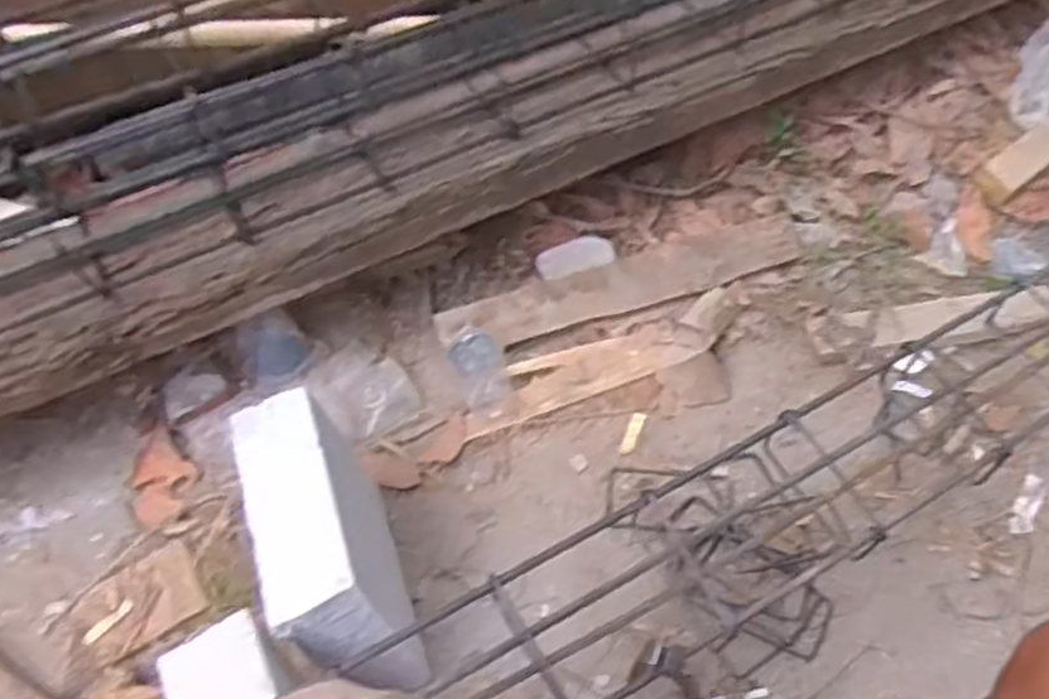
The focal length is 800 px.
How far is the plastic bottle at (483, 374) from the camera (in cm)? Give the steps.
Edge pixels: (465, 327), (498, 409)
Physical span ≈ 10.4 cm
Span in pixels = sqrt((498 - 465)^2 + (409 - 327)^2) = 88 px
Depth = focal length * physical span / span in pixels = 800 * 10.4 / 88 = 94.5 cm
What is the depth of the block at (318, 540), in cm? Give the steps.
Edge pixels: (293, 388), (376, 687)
Physical span ≈ 28.9 cm
Span in pixels = sqrt((376 - 293)^2 + (687 - 388)^2) = 310 px
Depth = focal length * physical span / span in pixels = 800 * 28.9 / 310 = 74.6 cm
